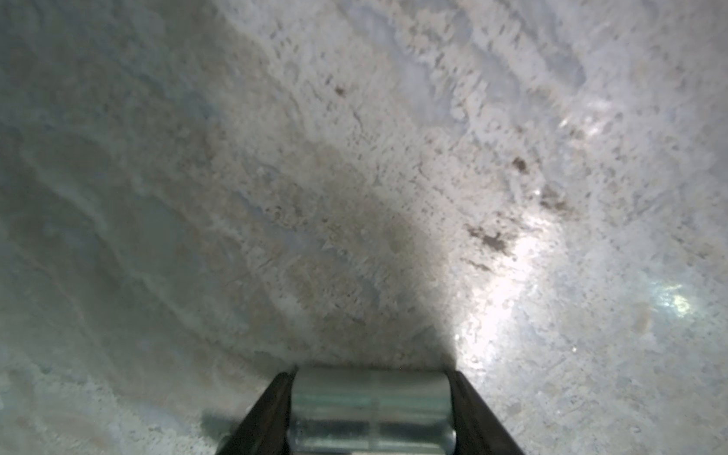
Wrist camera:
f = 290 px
Give the 3D distance separating the spot at (431,285) and the spot at (98,322). No need to be exact. Spell it out.
=> one hundred eight millimetres
So which is further, the spot at (54,280) or the spot at (423,37)?
=> the spot at (54,280)
What is the distance between the camera and the spot at (98,322)? No need to be exact. Spell it out.
=> ninety-six millimetres
How far from the spot at (416,404) is the spot at (403,140)? No need to be exact. Spell it out.
=> sixty-seven millimetres
Estimate how far from the lens the spot at (403,140) is. No need to be exact. Spell it out.
=> seventy-three millimetres
Give me the direct distance from the spot at (607,264) to the spot at (423,37). No need to be exact. Spell it out.
=> seventy-six millimetres
